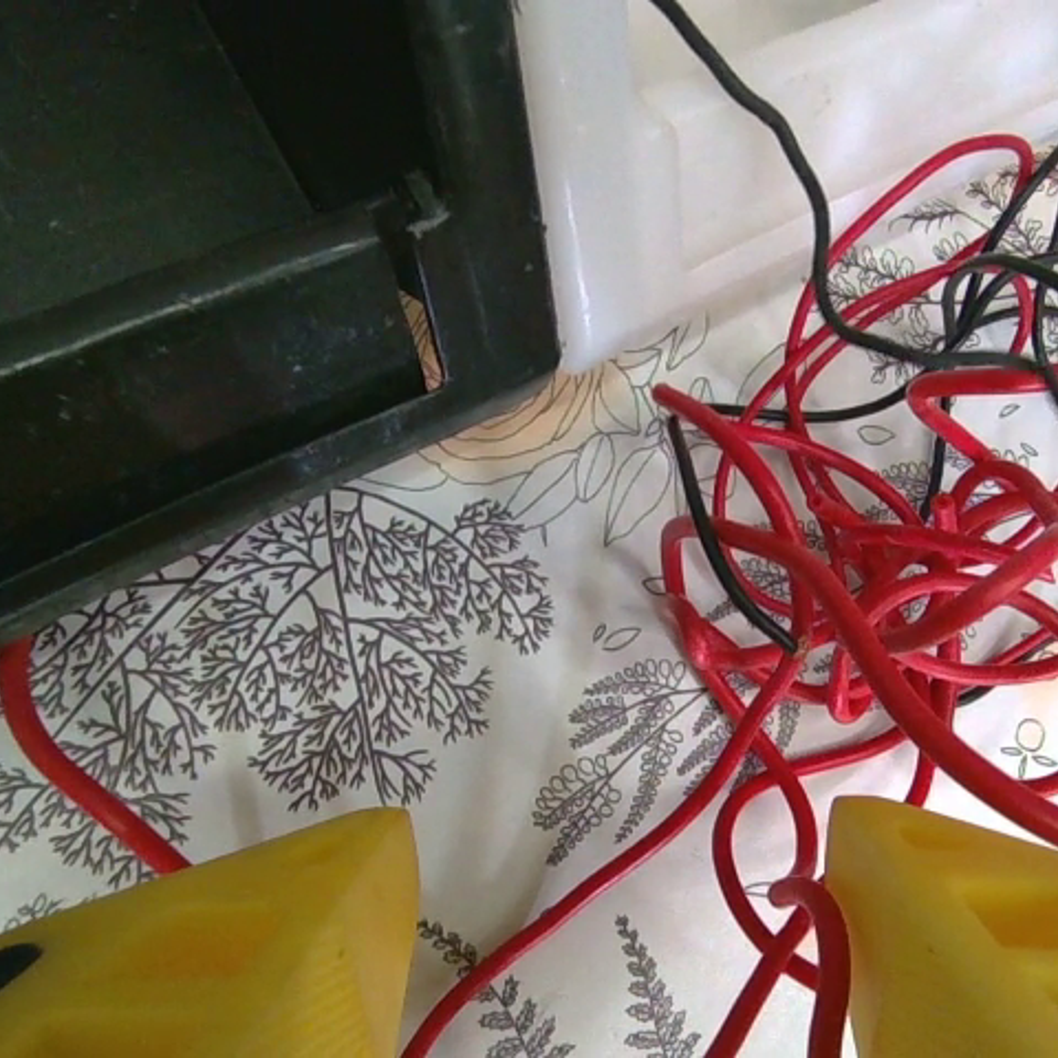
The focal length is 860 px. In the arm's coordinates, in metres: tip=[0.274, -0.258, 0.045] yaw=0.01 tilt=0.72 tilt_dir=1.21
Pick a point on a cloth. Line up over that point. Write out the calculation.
Cloth: pixel (618, 948)
Where the gripper would land: (556, 815)
Gap right in the image ≈ 0.009 m
Gap up in the image ≈ -0.018 m
Image right, in the arm's axes = (cos(yaw), sin(yaw)) = (cos(0.01), sin(0.01)) = (1.000, 0.010)
Image up, in the arm's axes = (-sin(yaw), cos(yaw)) = (-0.010, 1.000)
Move = gap right × image right + gap up × image up = 0.009 × (1.000, 0.010) + (-0.018) × (-0.010, 1.000) = (0.009, -0.018) m
New position = tip + move = (0.274, -0.258) + (0.009, -0.018) = (0.283, -0.276) m
Distance to move = √(0.009² + (-0.018)²) = 0.02012 m
Lined up to begin with (within 0.02 m)? 0.02012 ≥ 0.02, so no
